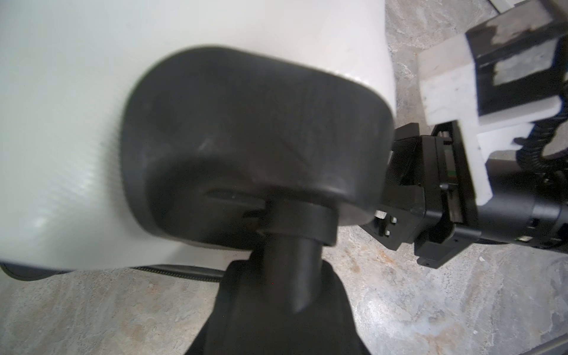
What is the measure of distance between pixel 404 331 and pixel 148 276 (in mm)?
306

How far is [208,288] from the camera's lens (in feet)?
0.75

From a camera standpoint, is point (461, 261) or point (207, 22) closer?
point (207, 22)

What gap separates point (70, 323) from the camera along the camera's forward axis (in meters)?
0.21

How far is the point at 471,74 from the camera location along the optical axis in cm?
8.9

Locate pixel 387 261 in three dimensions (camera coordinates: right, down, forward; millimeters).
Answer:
(144, 87, 252)

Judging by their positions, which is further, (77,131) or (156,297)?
(156,297)

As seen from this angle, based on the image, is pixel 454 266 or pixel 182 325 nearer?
pixel 182 325

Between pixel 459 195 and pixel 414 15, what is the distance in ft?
1.29

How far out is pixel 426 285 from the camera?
0.25 metres

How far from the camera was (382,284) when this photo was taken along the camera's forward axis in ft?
0.80

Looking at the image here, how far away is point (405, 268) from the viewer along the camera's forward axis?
0.825 feet

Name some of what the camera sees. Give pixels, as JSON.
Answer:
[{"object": "black caster housing", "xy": [255, 144]}]

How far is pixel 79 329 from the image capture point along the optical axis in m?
0.21

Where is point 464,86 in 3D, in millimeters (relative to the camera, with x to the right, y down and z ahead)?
(88, -44, 92)

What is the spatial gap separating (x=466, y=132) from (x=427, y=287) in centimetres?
22.1

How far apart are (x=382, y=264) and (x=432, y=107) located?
0.20 metres

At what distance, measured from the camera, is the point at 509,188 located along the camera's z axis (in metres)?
0.12
